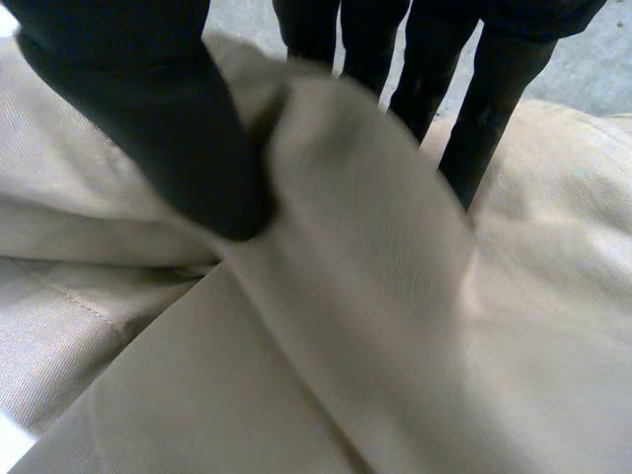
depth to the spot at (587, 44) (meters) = 0.495
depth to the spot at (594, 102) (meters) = 0.512
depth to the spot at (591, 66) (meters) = 0.501
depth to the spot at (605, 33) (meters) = 0.484
